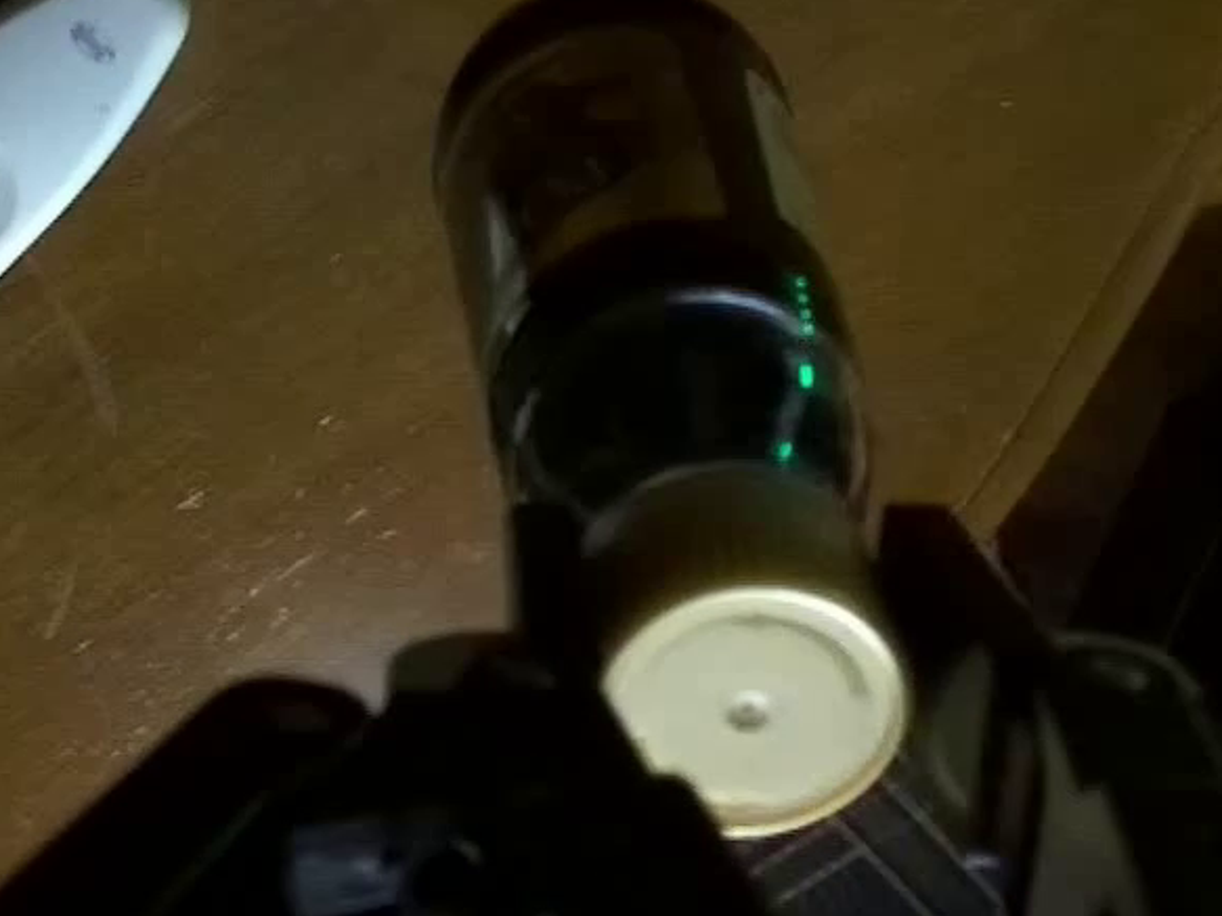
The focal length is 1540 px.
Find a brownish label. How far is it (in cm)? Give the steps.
Position in the image: (604, 128)
Edge pixels: (457, 215), (697, 99)
Apparent size = √((697 − 457)² + (215 − 99)²) = 267 px
Actual size ≈ 3.9 cm
Depth = focal length × actual size / apparent size = 1540 × 3.9 / 267 = 22.5 cm
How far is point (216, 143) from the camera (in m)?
0.397
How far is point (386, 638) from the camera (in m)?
0.465
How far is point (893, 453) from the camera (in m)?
0.440
